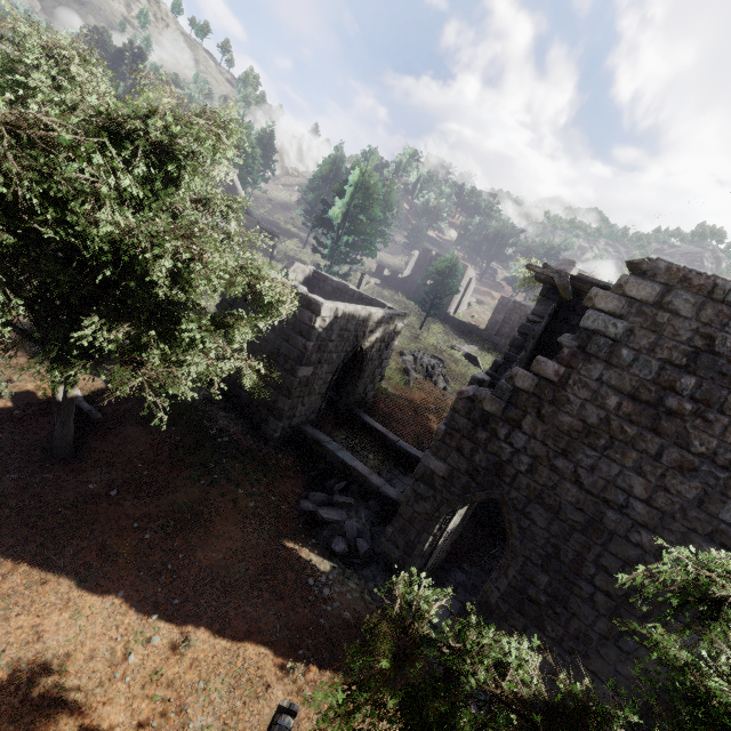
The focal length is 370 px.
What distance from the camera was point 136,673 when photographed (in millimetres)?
6078

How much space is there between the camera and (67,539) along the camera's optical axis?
23.7ft

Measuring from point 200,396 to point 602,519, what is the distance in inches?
473

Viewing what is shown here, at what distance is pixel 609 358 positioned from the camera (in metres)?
7.14

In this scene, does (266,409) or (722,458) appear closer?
(722,458)

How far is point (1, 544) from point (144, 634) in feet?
10.2

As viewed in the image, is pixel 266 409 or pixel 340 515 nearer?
pixel 340 515

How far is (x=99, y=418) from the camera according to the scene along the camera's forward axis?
9719mm

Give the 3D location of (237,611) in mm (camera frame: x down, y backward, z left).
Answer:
(4996, -7418, 2608)

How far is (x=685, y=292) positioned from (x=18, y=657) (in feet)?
40.8

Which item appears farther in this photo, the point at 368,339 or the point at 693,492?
the point at 368,339

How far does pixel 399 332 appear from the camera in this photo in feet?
52.3

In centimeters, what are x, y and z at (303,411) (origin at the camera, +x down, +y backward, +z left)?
(163, -1288, 219)

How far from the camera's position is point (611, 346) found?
278 inches

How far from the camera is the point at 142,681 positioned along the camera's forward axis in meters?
6.05

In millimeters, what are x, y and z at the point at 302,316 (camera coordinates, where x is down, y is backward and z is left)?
(-1488, -11203, 1943)

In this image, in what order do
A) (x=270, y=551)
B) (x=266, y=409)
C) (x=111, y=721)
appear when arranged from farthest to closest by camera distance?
(x=266, y=409)
(x=270, y=551)
(x=111, y=721)

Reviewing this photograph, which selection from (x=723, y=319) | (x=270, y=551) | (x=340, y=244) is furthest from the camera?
(x=340, y=244)

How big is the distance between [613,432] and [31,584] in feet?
36.2

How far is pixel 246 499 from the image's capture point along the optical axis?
32.5 ft

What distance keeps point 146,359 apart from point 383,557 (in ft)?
26.3

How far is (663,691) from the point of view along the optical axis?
26.0ft

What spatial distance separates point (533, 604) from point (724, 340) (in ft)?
21.4
